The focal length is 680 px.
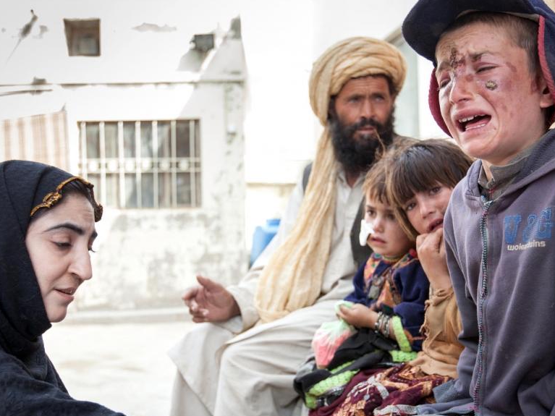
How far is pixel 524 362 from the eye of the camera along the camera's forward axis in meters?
1.56

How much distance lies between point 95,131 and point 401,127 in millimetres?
6900

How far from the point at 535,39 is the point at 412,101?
504 cm

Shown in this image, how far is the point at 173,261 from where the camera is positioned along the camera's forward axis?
12012mm

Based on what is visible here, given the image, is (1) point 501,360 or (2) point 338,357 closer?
(1) point 501,360

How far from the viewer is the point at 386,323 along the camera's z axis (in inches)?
98.1

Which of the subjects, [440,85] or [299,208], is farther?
[299,208]

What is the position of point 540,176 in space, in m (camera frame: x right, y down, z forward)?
(0.62, -0.07, 1.60)

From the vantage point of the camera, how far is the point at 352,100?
3741mm

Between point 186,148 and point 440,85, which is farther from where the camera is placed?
point 186,148

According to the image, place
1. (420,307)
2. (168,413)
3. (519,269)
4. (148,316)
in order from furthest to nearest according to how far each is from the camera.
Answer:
(148,316) → (168,413) → (420,307) → (519,269)

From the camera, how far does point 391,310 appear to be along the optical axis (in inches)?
101

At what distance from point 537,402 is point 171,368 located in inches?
227

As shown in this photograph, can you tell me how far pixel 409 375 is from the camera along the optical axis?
2.22 metres

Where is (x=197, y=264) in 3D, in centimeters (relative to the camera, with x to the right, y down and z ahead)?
(-142, 100, 1207)

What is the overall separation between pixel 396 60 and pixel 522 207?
226 centimetres

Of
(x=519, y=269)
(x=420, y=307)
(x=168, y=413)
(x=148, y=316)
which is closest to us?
(x=519, y=269)

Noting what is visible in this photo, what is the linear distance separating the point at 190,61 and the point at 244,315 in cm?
923

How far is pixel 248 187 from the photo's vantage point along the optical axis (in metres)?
12.8

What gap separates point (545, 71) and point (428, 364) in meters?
1.00

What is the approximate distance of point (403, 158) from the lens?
2.56m

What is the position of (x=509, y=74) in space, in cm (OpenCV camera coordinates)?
(58, -33, 172)

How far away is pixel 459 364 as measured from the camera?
75.4 inches
